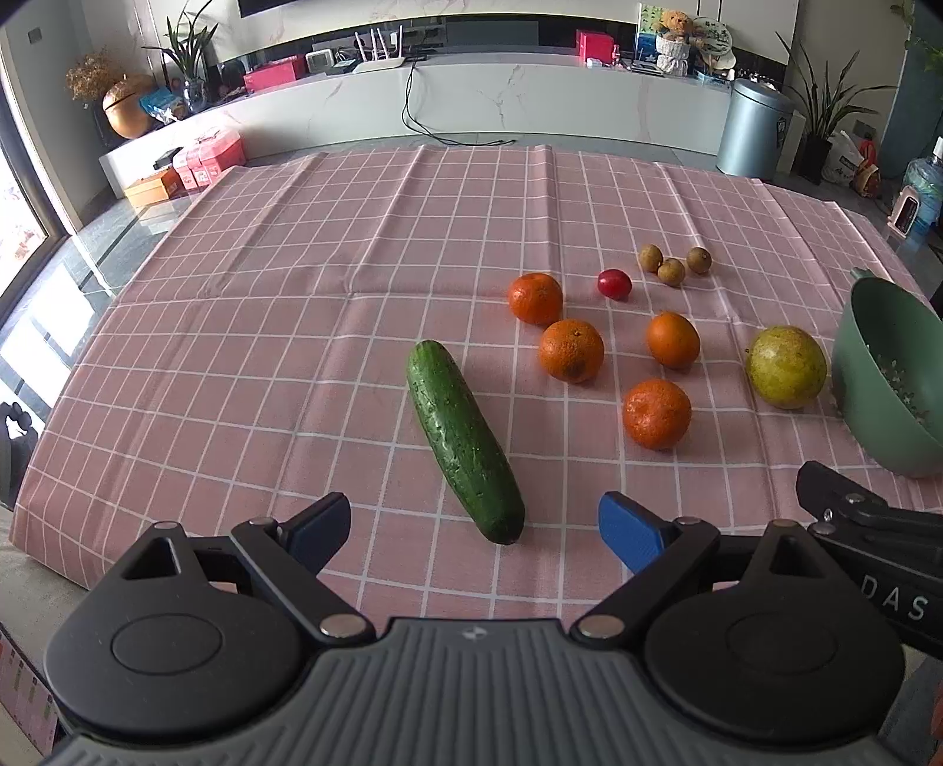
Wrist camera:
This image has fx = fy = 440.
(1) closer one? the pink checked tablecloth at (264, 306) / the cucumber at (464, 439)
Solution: The cucumber is the nearer one.
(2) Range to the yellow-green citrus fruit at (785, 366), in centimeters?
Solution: The yellow-green citrus fruit at (785, 366) sits about 26.3 cm away.
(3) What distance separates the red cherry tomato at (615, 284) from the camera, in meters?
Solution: I'd estimate 0.360 m.
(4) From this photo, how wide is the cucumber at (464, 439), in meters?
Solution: Somewhere near 0.038 m.
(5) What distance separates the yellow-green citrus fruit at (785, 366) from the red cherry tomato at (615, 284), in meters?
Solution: 0.161 m or so.
